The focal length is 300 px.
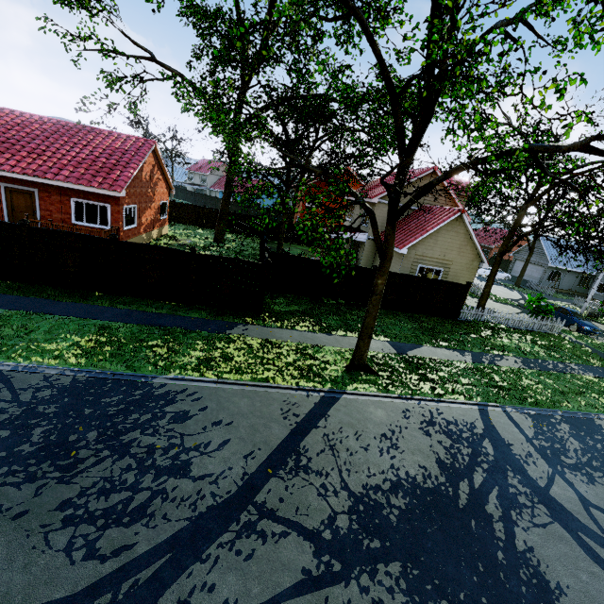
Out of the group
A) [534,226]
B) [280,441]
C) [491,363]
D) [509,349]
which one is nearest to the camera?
[280,441]

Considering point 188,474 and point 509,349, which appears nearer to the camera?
point 188,474

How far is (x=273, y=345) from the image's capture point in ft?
37.6

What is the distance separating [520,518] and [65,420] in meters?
10.2

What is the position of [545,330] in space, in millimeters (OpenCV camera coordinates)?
(16245, 1917, 20109)

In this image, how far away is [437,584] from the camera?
16.5 feet

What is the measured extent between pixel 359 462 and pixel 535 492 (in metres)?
4.38

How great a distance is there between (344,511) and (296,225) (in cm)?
569

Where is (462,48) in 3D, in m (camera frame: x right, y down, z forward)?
(2.76, -4.34, 5.17)

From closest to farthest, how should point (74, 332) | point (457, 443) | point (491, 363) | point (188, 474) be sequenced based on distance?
1. point (188, 474)
2. point (457, 443)
3. point (74, 332)
4. point (491, 363)

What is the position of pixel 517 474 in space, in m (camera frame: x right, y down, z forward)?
(5.54, 4.42, 7.76)

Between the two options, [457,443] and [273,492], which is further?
[457,443]

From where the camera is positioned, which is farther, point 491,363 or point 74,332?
point 491,363

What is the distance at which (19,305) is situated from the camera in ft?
35.0

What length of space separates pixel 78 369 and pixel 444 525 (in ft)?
31.7

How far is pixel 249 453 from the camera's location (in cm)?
677

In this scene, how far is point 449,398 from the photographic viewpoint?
10.6 metres

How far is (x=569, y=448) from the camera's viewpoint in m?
9.19

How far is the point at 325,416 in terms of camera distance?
27.7ft

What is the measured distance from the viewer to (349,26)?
21.6 metres

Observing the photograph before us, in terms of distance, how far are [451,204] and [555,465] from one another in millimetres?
22032

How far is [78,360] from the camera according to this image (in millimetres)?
8633

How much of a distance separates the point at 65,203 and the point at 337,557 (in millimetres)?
20691
